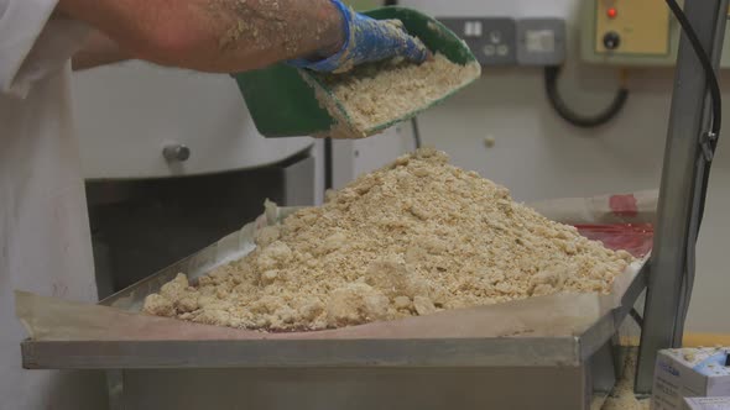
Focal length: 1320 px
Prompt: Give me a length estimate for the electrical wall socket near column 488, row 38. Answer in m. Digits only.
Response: 0.16

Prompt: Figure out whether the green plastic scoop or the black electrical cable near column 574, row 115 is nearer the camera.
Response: green plastic scoop

